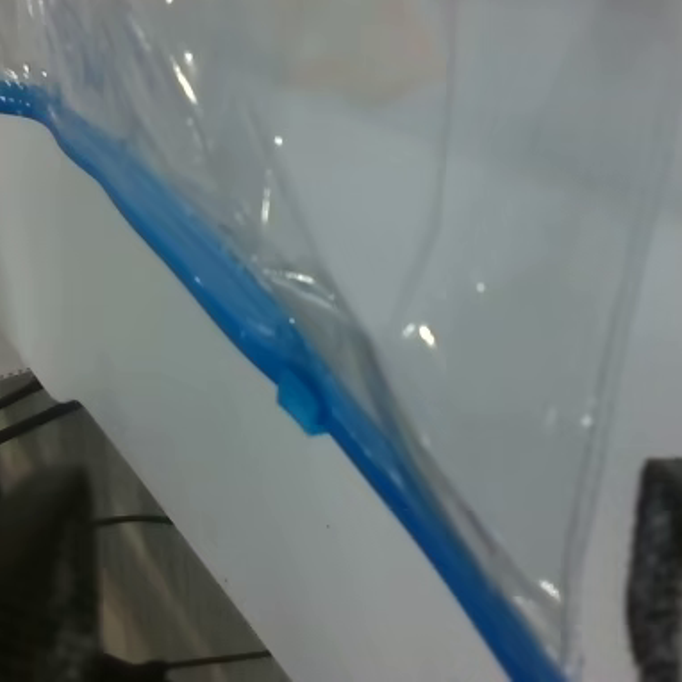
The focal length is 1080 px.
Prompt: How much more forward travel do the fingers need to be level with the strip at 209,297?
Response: 8.4 inches or so.

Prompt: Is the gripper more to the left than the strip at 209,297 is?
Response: no

